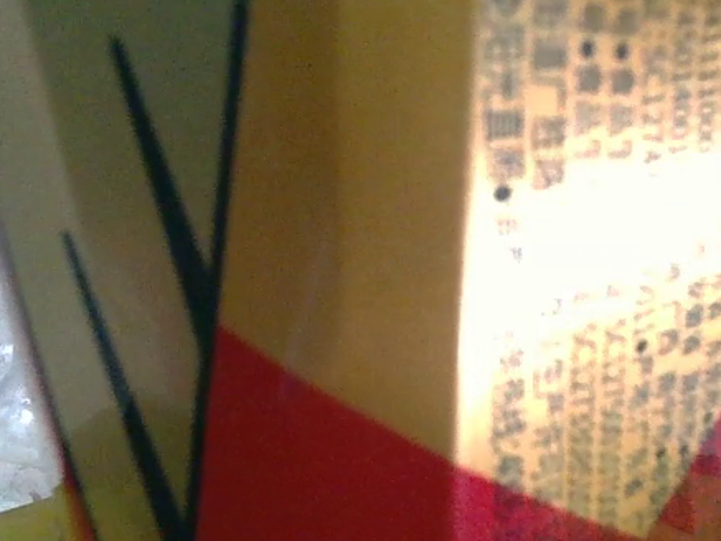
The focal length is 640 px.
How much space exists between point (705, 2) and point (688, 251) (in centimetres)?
1.8

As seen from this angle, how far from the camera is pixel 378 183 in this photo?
0.147 ft

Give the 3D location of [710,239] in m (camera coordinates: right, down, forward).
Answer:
(0.028, -0.002, 0.050)

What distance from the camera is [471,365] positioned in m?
0.045

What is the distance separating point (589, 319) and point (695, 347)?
0.036 feet

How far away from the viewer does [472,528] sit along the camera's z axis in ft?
0.153

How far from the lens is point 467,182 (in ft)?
0.140

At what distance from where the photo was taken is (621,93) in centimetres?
4.4

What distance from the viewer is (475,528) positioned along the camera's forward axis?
0.153ft

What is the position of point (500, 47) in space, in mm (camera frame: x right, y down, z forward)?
(9, -14, 41)

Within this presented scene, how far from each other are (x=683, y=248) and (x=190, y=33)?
0.134ft

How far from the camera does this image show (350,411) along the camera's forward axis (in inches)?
1.90

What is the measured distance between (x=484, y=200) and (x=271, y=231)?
0.053 ft

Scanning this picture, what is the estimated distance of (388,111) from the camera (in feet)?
0.142

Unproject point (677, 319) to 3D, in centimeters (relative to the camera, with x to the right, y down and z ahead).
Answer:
(2.5, 0.4, 5.0)

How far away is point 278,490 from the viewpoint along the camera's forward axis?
52 mm

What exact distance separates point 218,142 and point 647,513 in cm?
4.6
